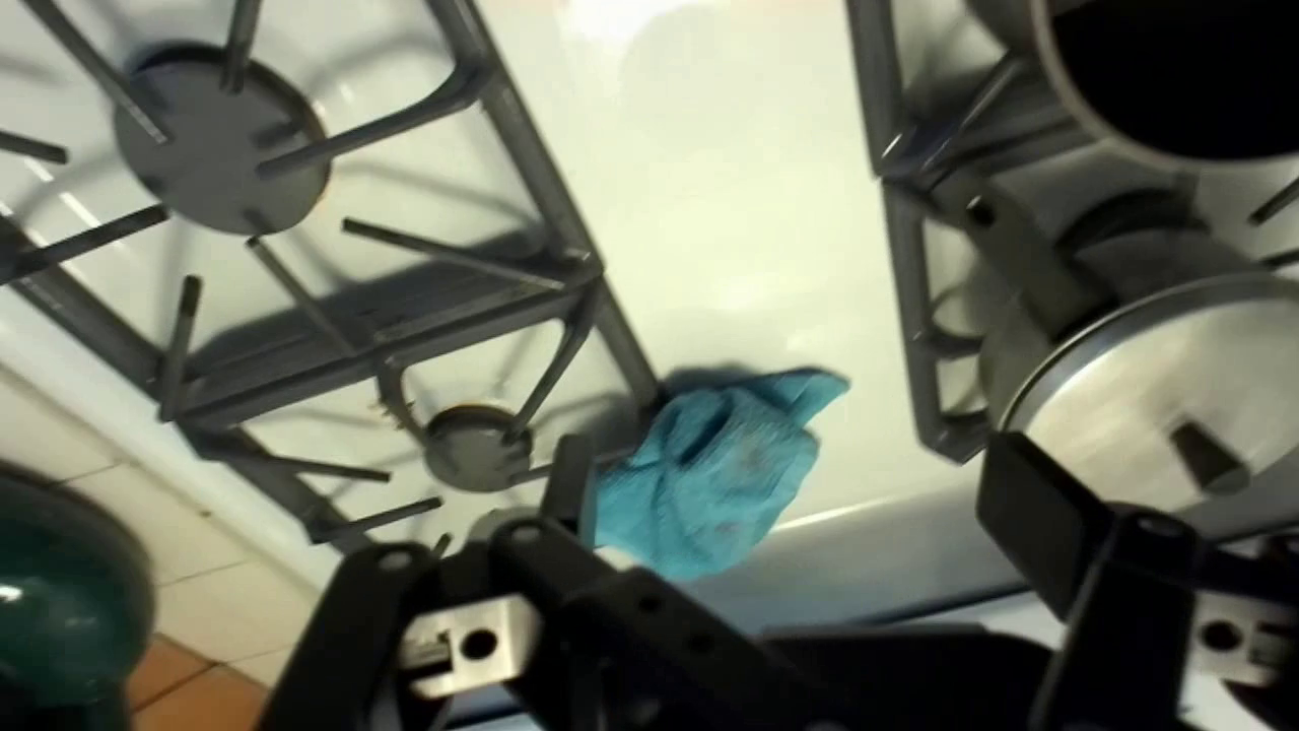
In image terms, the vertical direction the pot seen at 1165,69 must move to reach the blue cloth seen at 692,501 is down.
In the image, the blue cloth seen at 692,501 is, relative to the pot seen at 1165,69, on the left.
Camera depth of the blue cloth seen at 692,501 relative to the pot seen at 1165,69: farther.
